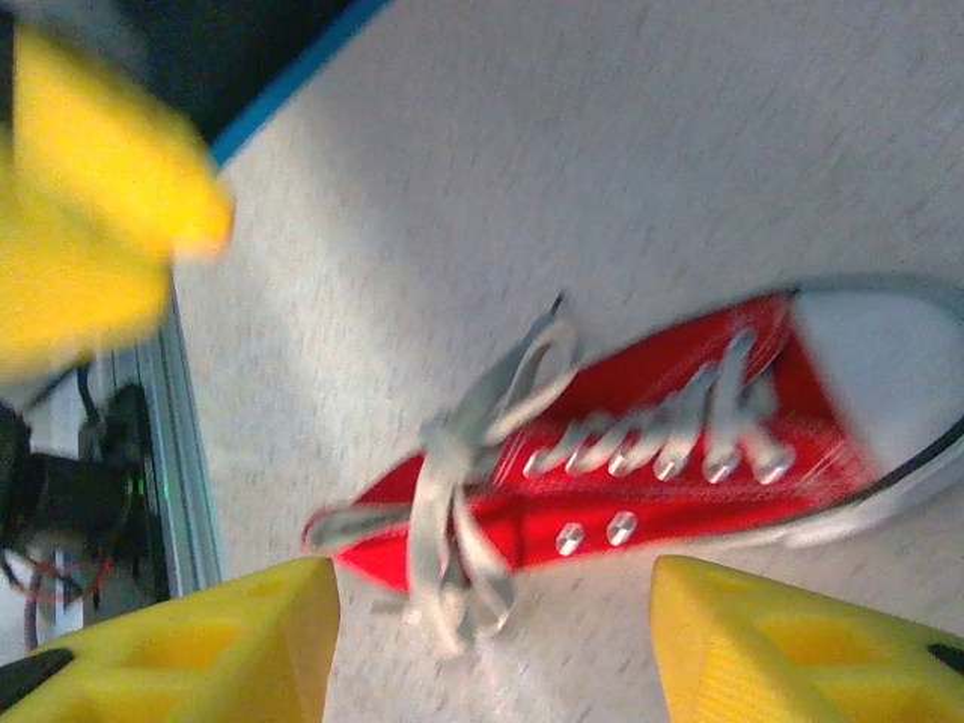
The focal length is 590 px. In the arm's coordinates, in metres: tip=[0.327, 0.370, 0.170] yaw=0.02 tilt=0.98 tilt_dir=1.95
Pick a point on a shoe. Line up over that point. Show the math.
Shoe: pixel (791, 417)
Where the gripper would land: (687, 613)
Error right in the image ≈ 0.048 m
Error up in the image ≈ 0.055 m
Image right, in the arm's axes = (cos(yaw), sin(yaw)) = (cos(0.02), sin(0.02)) = (1.000, 0.020)
Image up, in the arm's axes = (-sin(yaw), cos(yaw)) = (-0.020, 1.000)
Move = error right × image right + error up × image up = 0.048 × (1.000, 0.020) + 0.055 × (-0.020, 1.000) = (0.047, 0.056) m
New position = tip + move = (0.327, 0.370) + (0.047, 0.056) = (0.374, 0.426) m
Length of the move = √(0.047² + 0.056²) = 0.073 m
Lined up before moving (within 0.02 m)? 0.073 ≥ 0.02, so no
